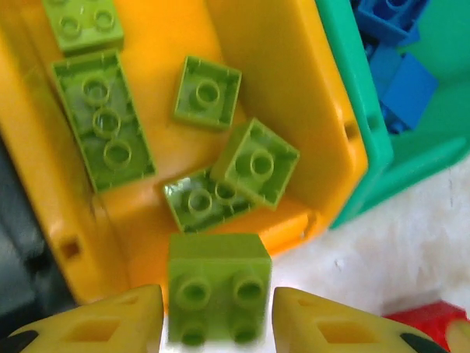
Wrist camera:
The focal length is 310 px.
To be placed on the square lime brick located at x=219, y=273, does the orange bin located at x=292, y=72 have to go down or up in the frame?
Answer:
down
Versus the square lime brick located at x=219, y=273, is the orange bin located at x=292, y=72 further right or further left in the image?
Answer:
right
Judging by the photo, is the larger red lego located at x=431, y=319 more to the left or more to the right than the orange bin located at x=292, y=72?
Answer:
right
With the larger red lego located at x=431, y=319 as the reference, is the orange bin located at x=292, y=72 down or up on screen?
Answer:
up
Benchmarked against the orange bin located at x=292, y=72, is the square lime brick located at x=219, y=273 farther or closer from the viewer's standpoint?
Answer:
closer
Would a robot that picked up the square lime brick located at x=219, y=273 and carried it to the larger red lego located at x=431, y=319 need to move it farther from the camera or closer to the camera?
Answer:
farther
